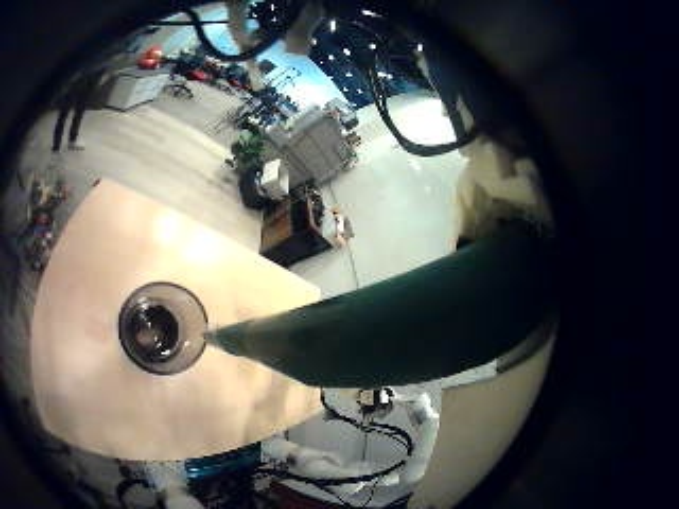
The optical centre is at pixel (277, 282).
- Can you tell how far the surface at (223, 223) is from the camera in m?
- About 1.54 m
- Along the viewing direction, how far away is the surface at (306, 261) in m?
- About 1.85 m
- Which is farther away in this picture, the surface at (342, 213) or the surface at (177, 191)?
- The surface at (342, 213)
